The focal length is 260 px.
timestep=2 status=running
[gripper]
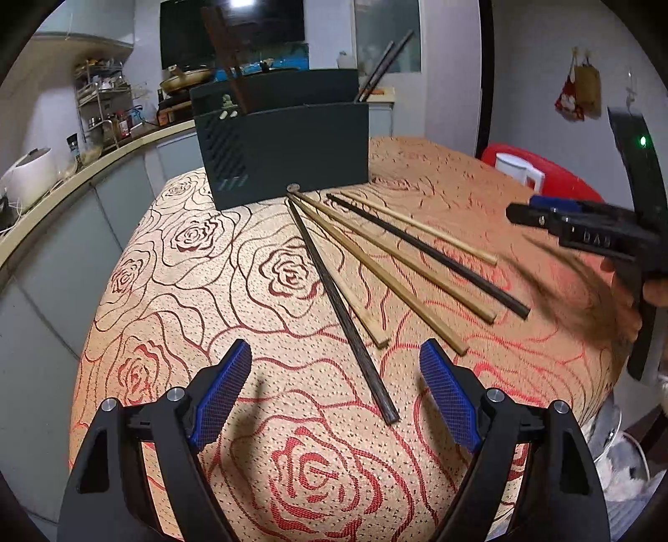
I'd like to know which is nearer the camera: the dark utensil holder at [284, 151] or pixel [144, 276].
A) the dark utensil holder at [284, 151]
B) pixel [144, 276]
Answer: B) pixel [144, 276]
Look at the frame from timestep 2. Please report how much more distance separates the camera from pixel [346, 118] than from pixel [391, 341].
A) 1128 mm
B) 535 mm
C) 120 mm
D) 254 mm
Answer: C) 120 mm
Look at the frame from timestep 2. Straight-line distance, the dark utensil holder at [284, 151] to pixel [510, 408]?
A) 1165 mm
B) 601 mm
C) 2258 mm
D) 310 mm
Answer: D) 310 mm
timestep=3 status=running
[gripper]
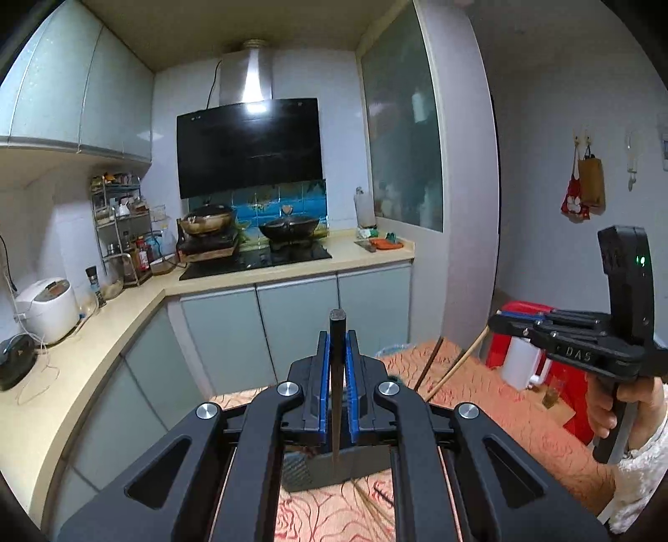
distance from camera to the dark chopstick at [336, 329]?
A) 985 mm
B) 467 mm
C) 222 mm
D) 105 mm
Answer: D) 105 mm
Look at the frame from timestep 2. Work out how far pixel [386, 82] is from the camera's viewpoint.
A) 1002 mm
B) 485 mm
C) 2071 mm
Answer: A) 1002 mm
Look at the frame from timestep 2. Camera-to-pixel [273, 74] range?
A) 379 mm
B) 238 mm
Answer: B) 238 mm
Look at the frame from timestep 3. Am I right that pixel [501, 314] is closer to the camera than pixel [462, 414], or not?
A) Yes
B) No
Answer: B) No
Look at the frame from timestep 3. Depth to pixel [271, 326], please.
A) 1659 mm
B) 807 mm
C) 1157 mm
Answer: C) 1157 mm
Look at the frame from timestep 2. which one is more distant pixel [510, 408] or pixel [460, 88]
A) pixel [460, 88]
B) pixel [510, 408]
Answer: A) pixel [460, 88]
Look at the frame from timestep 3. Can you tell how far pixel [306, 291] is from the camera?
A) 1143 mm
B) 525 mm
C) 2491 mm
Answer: A) 1143 mm
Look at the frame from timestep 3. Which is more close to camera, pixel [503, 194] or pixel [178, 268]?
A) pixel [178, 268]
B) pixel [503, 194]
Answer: A) pixel [178, 268]
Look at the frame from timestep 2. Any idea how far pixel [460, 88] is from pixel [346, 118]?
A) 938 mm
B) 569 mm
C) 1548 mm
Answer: A) 938 mm
